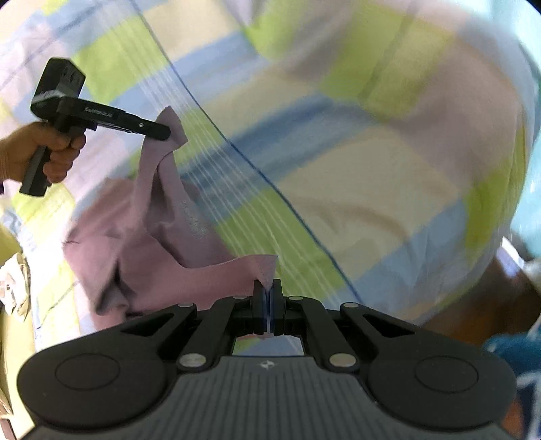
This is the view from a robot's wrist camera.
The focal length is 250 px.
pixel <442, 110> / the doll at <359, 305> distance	not in frame
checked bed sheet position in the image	<354, 190>
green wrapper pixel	not visible
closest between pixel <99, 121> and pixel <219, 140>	pixel <99, 121>
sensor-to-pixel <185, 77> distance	40.0 cm
